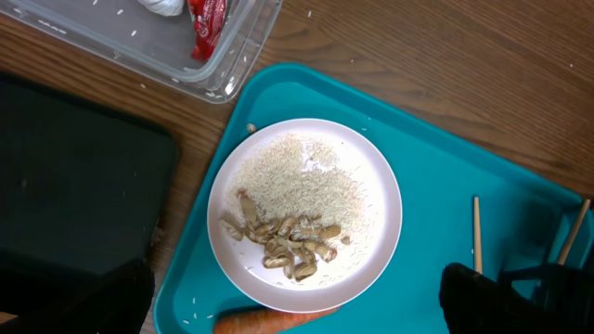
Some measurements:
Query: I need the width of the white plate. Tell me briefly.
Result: Close to 19 centimeters.
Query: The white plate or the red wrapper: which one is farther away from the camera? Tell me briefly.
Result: Probably the white plate.
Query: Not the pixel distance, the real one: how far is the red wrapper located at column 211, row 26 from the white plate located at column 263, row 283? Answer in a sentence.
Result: It comes to 24 centimeters.
